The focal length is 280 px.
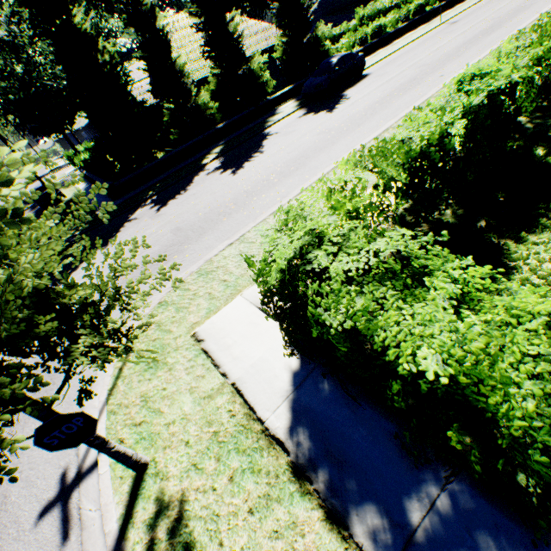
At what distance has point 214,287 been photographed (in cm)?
611

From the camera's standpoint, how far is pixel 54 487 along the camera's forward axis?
13.1ft

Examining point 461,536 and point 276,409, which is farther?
point 276,409

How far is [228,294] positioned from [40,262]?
3.57 m

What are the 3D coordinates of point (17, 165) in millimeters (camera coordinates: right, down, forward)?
(-1303, -555, 1393)

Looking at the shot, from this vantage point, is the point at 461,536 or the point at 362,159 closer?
the point at 461,536

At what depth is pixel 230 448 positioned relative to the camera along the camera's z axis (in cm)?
345

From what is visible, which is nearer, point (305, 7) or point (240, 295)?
point (240, 295)

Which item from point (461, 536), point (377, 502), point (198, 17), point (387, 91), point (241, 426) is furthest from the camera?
point (198, 17)

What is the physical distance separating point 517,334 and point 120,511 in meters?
4.53

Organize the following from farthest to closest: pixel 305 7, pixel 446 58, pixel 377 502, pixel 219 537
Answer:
pixel 305 7
pixel 446 58
pixel 219 537
pixel 377 502

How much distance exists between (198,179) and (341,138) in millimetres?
6959

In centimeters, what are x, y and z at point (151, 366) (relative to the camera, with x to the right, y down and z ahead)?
(-225, 165, 499)

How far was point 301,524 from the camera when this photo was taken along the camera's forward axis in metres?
2.69

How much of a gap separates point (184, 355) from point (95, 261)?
24.2 feet

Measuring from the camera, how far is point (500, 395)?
1.54 meters

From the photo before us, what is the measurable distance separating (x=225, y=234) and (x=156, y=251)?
251 cm

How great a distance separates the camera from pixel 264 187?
979 cm

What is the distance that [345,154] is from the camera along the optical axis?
949 cm

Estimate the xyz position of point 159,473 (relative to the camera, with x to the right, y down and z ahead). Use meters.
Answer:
(-1.48, 2.53, 3.53)

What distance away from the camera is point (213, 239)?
8.16 m

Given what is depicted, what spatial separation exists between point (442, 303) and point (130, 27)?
21.5 meters

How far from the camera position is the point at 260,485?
3.04 meters
